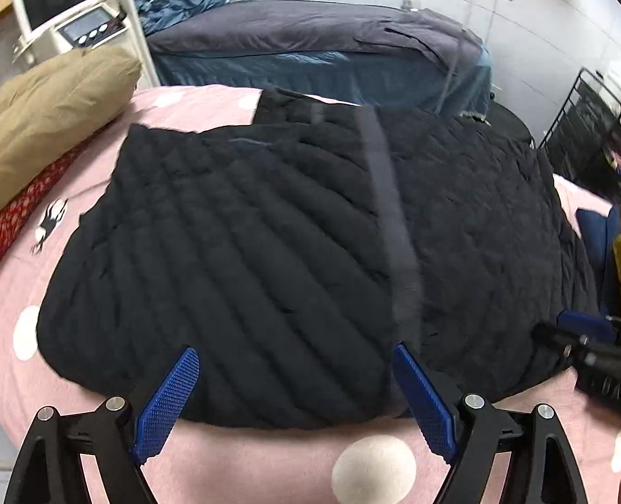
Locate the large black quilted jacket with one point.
(x=278, y=253)

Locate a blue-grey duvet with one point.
(x=319, y=41)

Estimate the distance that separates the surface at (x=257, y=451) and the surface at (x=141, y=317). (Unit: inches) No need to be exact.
Around 5 inches.

